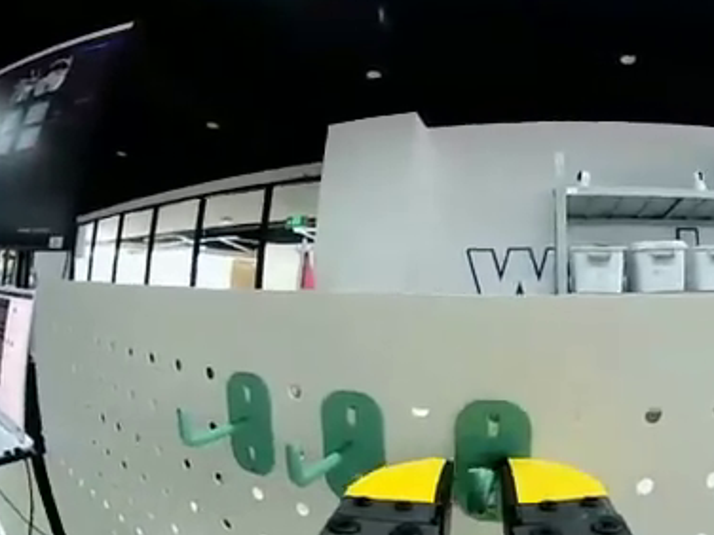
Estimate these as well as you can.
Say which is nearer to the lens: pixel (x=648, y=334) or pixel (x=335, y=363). pixel (x=648, y=334)
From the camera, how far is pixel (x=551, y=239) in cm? around 240.5 cm
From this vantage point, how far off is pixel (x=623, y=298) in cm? around 10.4 cm
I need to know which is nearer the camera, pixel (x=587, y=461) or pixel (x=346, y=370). pixel (x=587, y=461)
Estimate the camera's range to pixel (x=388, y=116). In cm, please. around 295.7 cm
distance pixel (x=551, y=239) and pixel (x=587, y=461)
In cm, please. around 260.7 cm
